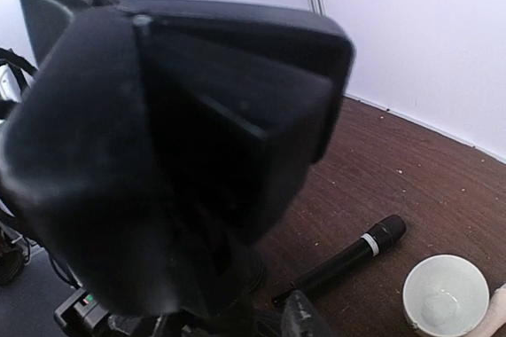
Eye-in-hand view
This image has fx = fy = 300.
lens-to-black microphone distance: 39 cm
lateral correction for the black microphone: Right 17 cm
